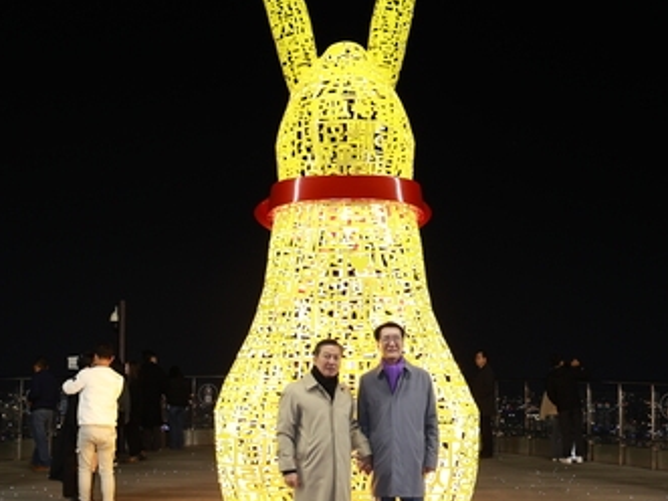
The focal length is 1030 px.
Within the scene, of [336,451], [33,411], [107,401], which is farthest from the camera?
[33,411]

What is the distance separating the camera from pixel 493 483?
10.9m

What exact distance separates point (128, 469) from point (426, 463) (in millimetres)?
7962

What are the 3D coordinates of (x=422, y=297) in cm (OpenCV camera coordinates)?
(48, 26, 561)

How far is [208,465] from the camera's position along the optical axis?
13007mm

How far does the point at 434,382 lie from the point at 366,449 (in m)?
0.54

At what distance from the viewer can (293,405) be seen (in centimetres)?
499

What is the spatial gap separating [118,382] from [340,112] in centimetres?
341

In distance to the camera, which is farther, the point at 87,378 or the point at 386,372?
the point at 87,378

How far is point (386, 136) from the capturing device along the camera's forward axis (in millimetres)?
5733

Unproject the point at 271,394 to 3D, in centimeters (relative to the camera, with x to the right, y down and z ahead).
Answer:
(-32, 75, 532)

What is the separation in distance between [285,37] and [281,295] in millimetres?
1572

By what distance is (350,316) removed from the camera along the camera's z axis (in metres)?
5.53

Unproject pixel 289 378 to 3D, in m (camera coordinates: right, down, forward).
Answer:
(-0.23, 0.68, 5.40)

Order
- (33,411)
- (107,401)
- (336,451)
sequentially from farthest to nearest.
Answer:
(33,411), (107,401), (336,451)

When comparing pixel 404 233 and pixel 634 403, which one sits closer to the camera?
pixel 404 233

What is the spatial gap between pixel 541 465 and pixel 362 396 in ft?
28.7

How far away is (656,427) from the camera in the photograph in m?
12.9

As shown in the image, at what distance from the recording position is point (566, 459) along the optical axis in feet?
45.7

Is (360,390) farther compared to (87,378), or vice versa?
(87,378)

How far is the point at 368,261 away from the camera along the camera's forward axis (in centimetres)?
555

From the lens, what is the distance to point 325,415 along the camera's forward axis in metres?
4.98

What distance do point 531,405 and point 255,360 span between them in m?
10.5
